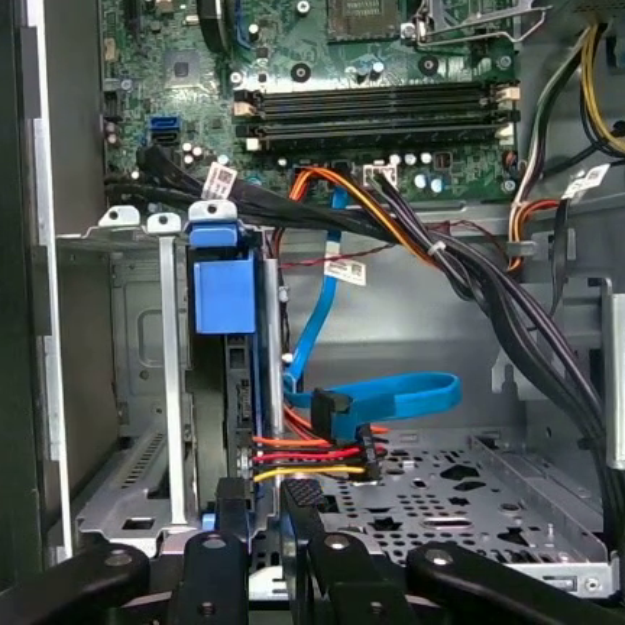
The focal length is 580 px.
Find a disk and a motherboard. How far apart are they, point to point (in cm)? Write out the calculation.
Disk: pixel (233, 365), depth ~ 21.5 cm
Motherboard: pixel (347, 32), depth ~ 33.9 cm
Offset in the image plane ~ 19.2 cm
Depth offset = 33.9 - 21.5 = 12.4 cm
Distance = sqrt(offset in the image plane**2 + depth offset**2) = sqrt(19.2**2 + 12.4**2) = 22.9 cm
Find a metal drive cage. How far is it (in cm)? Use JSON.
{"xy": [171, 379], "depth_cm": 21.3}
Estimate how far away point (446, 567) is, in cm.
10.4
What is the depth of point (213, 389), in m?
0.214
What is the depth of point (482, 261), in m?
0.278
